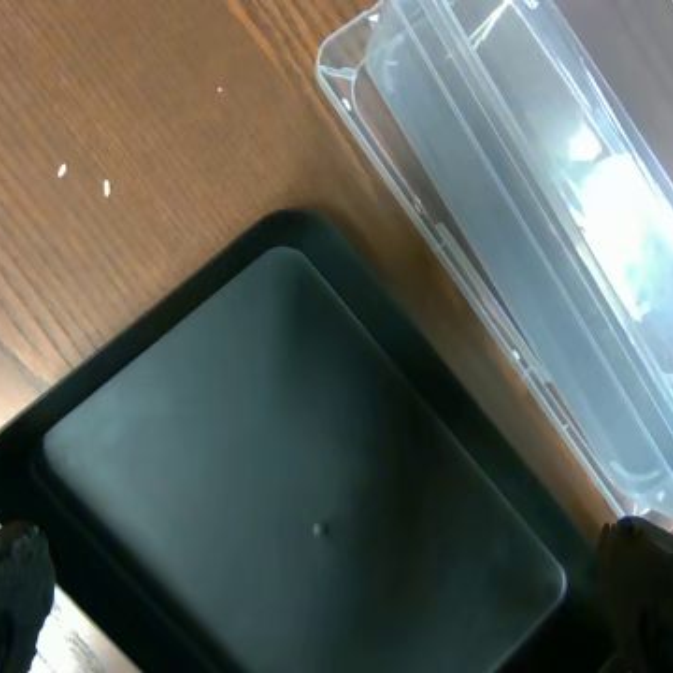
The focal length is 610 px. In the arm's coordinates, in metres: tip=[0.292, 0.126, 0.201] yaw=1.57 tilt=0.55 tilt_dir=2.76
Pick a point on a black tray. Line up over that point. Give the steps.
Black tray: at (273, 486)
Where the gripper would land: (223, 428)
Gap right in the picture ~ 0.025 m
Gap up in the picture ~ -0.029 m
Picture right, in the arm's axes = (cos(yaw), sin(yaw)) = (cos(1.57), sin(1.57)) = (0.001, 1.000)
Picture up, in the arm's axes = (-sin(yaw), cos(yaw)) = (-1.000, 0.001)
Move = gap right * picture right + gap up * picture up = 0.025 * (0.001, 1.000) + (-0.029) * (-1.000, 0.001) = (0.029, 0.025) m
New position = tip + move = (0.292, 0.126) + (0.029, 0.025) = (0.321, 0.151) m
Length of the move = sqrt(0.029**2 + 0.025**2) = 0.038 m
Already lined up (within 0.02 m)? 0.038 >= 0.02, so no
